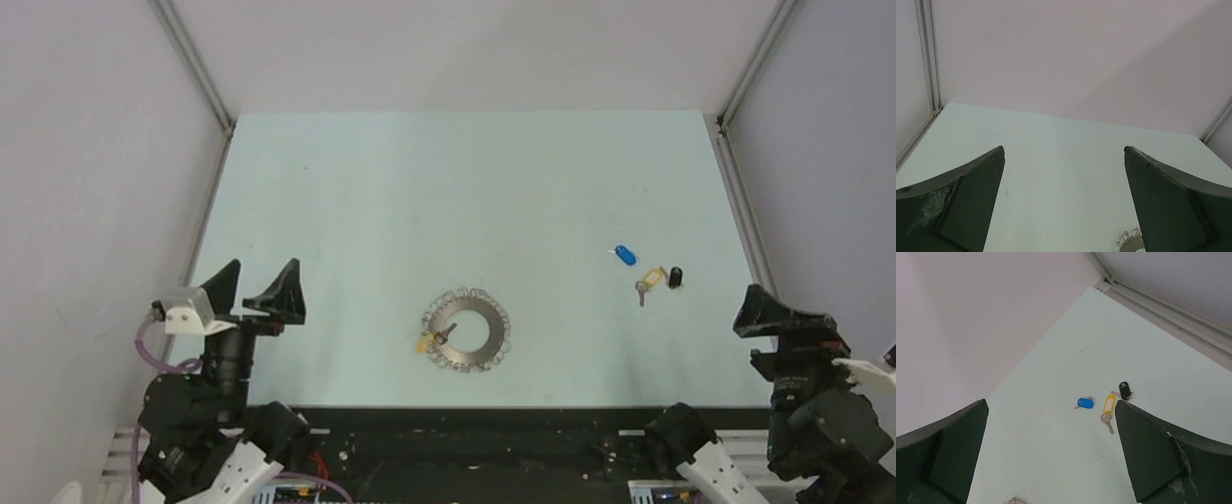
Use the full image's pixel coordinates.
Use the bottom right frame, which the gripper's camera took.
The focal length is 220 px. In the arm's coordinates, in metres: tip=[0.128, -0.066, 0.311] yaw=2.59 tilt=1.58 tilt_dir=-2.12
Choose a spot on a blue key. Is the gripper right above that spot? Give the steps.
Blue key: at (1085, 403)
Spot straight below the gripper: (1199, 489)
Gap right in the image ≈ -0.165 m
Gap up in the image ≈ 0.215 m
Image right, in the arm's axes = (cos(yaw), sin(yaw)) = (cos(2.59), sin(2.59)) = (-0.852, 0.524)
Image up, in the arm's axes = (-sin(yaw), cos(yaw)) = (-0.524, -0.852)
Move = gap right · image right + gap up · image up = -0.165 · (-0.852, 0.524) + 0.215 · (-0.524, -0.852) = (0.028, -0.270) m
Target = tip + move = (0.128, -0.066) + (0.028, -0.270) = (0.156, -0.336) m
Length of the move = √(0.028² + (-0.270)²) = 0.271 m
Lined up (within 0.02 m)? 0.271 ≥ 0.02, so no
